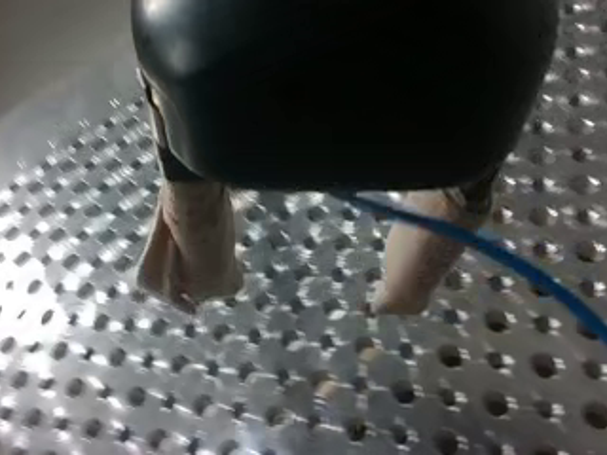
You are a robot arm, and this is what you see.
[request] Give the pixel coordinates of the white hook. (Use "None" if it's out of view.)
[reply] None
[request] Can the camera see the perforated tabletop right now?
[reply] Yes.
[request] Depth reading at the spot at (522, 383)? No need to be exact.
[reply] 18 centimetres.
